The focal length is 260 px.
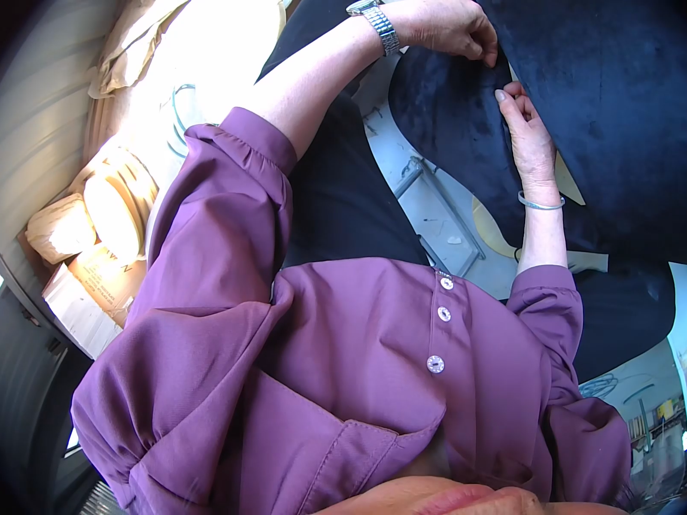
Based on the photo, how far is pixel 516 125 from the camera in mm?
227

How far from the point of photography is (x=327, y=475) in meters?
0.09

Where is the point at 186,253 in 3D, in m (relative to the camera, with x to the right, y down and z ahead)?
(-0.103, -0.004, 0.150)

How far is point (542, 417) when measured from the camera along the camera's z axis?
14.4 cm

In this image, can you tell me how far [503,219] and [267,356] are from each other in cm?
45.1

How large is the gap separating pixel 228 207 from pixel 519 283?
0.34 metres

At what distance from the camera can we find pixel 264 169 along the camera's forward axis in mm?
202

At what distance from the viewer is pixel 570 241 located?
30.1 centimetres

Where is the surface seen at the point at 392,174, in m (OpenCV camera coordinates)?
(0.125, -0.215, 0.652)

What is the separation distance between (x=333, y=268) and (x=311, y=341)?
8.3 centimetres

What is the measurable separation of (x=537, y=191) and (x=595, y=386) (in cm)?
207.0

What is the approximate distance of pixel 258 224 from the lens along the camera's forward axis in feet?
0.71

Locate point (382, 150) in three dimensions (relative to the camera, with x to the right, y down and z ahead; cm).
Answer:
(9.4, -27.0, 62.0)

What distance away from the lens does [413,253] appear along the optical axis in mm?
345

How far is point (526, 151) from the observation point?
0.23 metres

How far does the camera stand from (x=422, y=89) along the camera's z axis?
0.34 m
